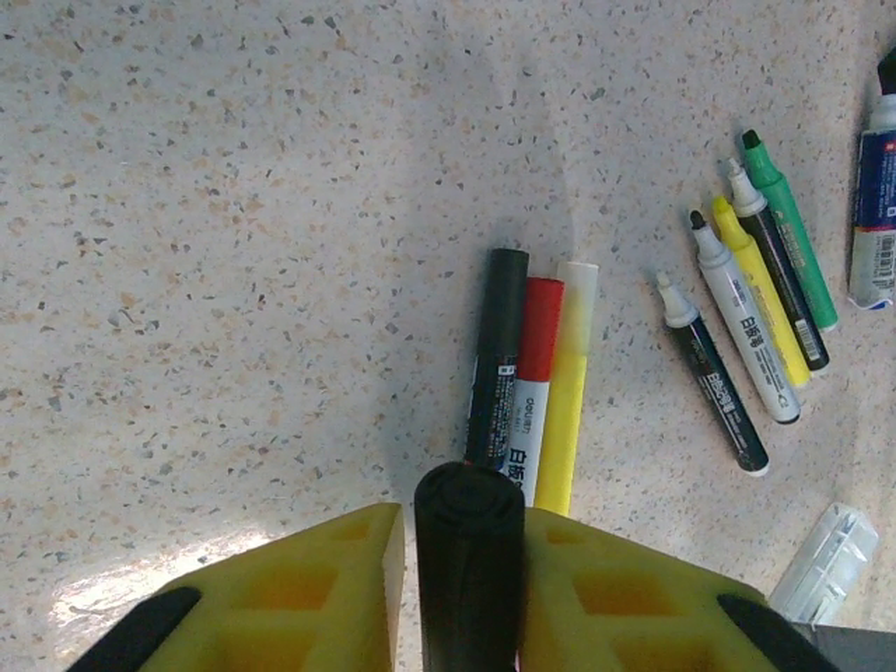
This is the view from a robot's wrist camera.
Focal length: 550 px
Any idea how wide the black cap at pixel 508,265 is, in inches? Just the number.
0.6

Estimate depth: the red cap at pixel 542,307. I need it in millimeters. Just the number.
200

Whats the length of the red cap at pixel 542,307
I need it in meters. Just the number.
0.038

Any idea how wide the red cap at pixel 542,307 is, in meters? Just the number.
0.013

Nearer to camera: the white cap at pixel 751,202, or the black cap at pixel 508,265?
black cap

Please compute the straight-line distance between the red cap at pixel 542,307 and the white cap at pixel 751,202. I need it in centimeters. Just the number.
12.0

